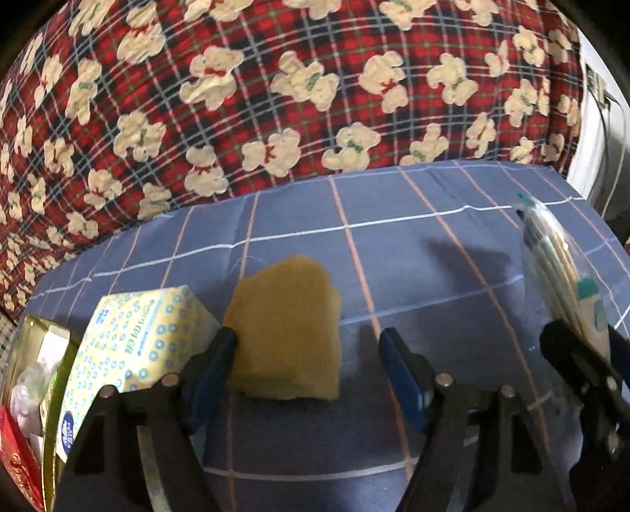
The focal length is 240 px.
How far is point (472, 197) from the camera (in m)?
0.211
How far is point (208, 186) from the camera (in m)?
0.278
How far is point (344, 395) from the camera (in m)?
0.115
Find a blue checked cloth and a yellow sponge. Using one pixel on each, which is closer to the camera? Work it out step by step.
Blue checked cloth: at (418, 247), depth ≈ 17.8 cm
Yellow sponge: at (283, 313), depth ≈ 11.0 cm
Depths: 11.0 < 17.8
Answer: yellow sponge
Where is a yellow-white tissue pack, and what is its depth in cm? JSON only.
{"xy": [138, 336], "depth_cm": 9.3}
